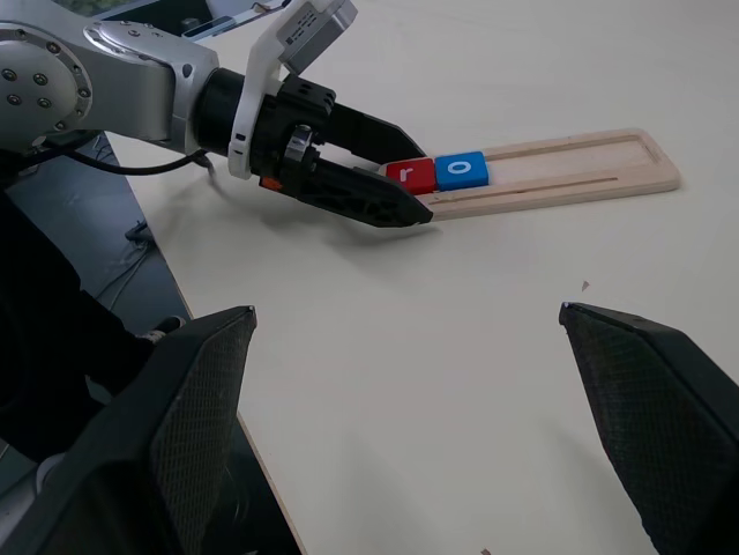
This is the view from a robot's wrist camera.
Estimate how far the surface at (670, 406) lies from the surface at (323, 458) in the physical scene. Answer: 15.0 cm.
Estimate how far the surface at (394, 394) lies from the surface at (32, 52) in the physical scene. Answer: 24.2 cm.
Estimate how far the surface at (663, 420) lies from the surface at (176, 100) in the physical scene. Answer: 26.8 cm.
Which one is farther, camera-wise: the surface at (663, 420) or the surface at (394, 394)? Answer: The surface at (394, 394).
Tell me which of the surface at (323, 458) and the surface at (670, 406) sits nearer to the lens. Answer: The surface at (670, 406).
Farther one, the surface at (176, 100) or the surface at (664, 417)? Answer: The surface at (176, 100).
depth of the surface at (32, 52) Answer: 22.3 cm.
